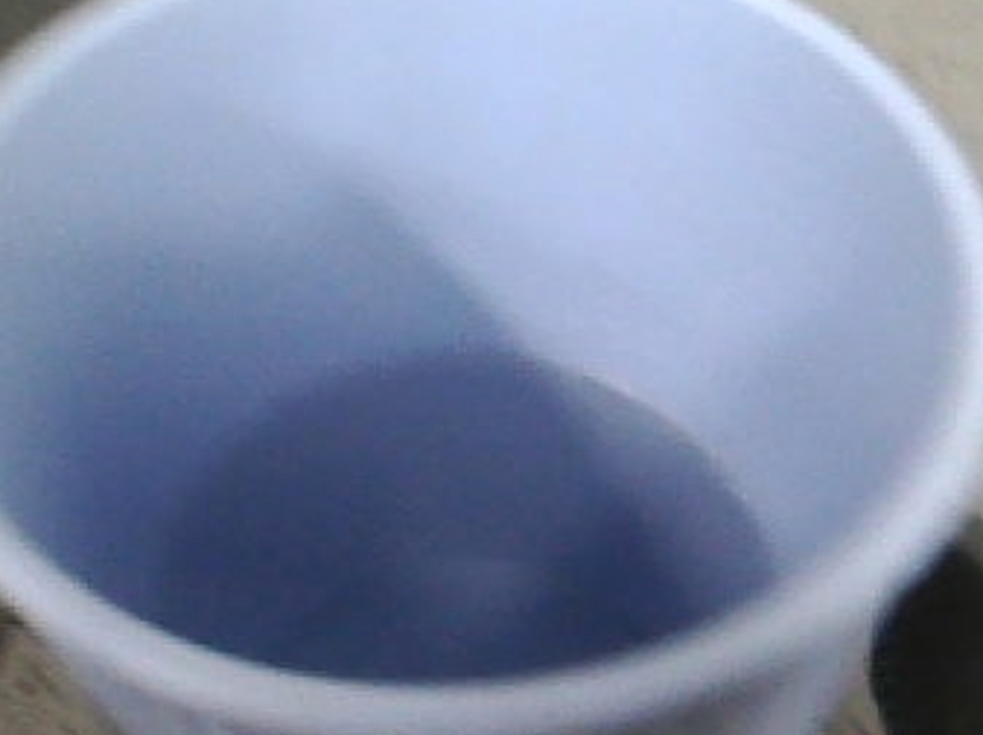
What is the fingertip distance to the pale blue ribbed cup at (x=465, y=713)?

3.6 cm

